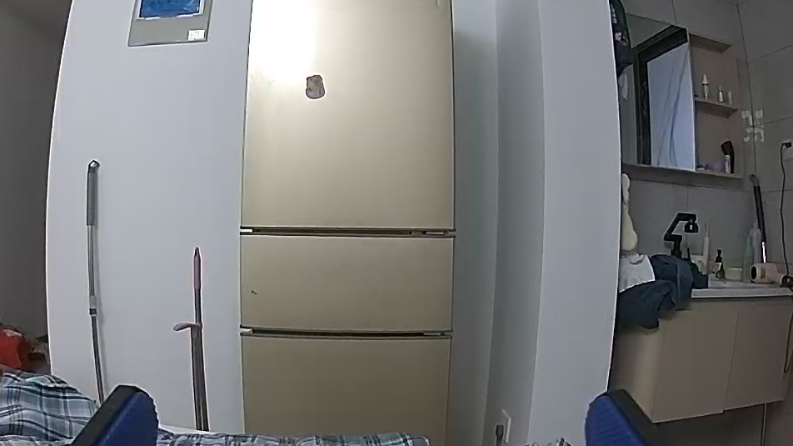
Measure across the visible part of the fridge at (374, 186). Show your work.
Real size ≈ 51.8 cm
Edges: (242, 184), (453, 188)
Size in pixels = √((453 − 242)² + (188 − 184)²) = 211 px
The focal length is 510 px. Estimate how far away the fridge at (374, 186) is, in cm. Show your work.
Depth = focal length × real size ÷ size in pixels = 510 × 51.8 ÷ 211 = 125.2 cm
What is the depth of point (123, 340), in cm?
174.2
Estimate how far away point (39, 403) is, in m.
0.494
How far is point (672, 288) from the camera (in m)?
1.269
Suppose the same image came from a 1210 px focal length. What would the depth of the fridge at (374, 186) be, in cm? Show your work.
Depth = focal length × real size ÷ size in pixels = 1210 × 51.8 ÷ 211 = 297.1 cm
